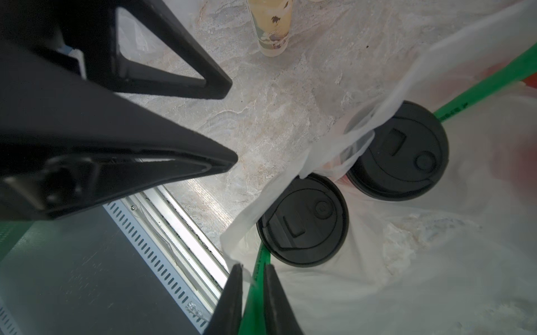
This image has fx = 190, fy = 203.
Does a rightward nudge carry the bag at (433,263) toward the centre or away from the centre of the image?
Away from the centre
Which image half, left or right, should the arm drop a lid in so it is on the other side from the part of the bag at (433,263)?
Left
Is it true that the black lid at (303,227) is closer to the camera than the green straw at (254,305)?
No
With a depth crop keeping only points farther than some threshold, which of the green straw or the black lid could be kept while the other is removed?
The black lid
